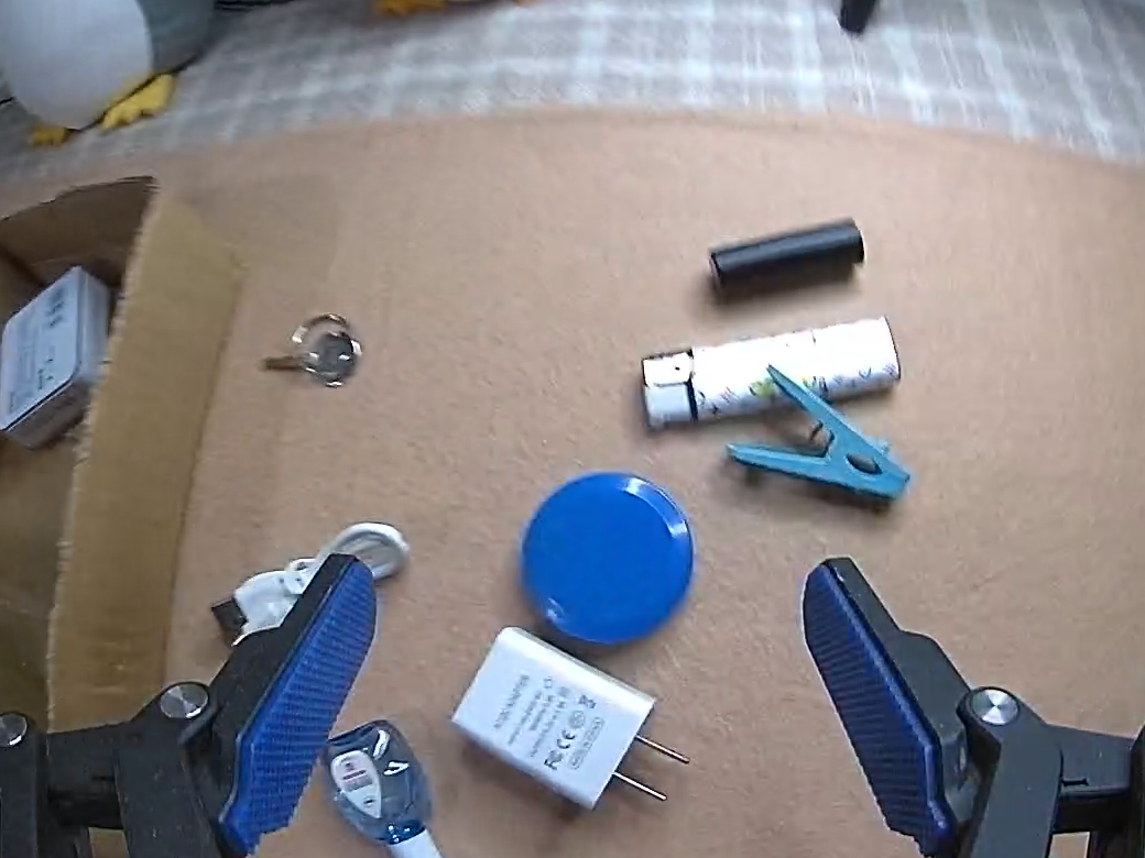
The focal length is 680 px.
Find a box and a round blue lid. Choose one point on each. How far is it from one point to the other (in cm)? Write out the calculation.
Box: pixel (54, 343), depth ≈ 23.3 cm
Round blue lid: pixel (604, 547), depth ≈ 18.9 cm
Difference across the image ≈ 25.0 cm
Depth difference = 23.3 − 18.9 = 4.4 cm
Distance = √(difference across the image² + depth difference²) = √(25.0² + 4.4²) = 25.4 cm
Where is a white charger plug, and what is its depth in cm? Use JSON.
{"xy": [562, 721], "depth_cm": 16.5}
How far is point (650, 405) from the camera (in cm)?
20.8
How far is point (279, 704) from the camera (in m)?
0.073
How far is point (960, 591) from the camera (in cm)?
18.0
